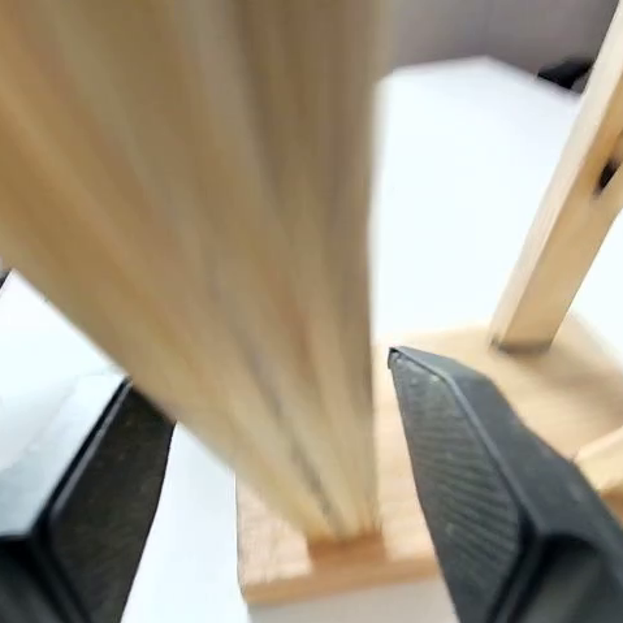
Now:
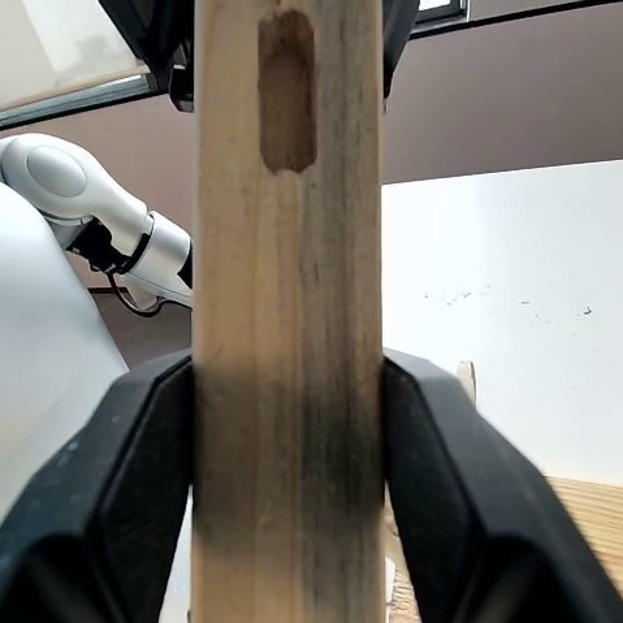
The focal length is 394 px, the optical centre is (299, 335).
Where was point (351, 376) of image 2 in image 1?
moved
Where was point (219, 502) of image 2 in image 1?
moved
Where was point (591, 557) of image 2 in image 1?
on the gripper
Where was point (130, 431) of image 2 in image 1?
on the gripper
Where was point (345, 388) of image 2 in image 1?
moved
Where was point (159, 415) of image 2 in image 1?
on the gripper
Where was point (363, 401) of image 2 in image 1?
moved
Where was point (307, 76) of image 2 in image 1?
moved
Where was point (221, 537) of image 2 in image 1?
moved
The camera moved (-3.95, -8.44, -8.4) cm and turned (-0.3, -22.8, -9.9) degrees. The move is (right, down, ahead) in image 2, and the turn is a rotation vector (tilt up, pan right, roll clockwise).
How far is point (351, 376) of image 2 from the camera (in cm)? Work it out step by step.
Same point in image 1: it moved, so can't triangulate
Estimated depth ≈ 8.3 cm
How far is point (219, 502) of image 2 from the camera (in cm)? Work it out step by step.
Same point in image 1: it moved, so can't triangulate
Estimated depth ≈ 8.3 cm
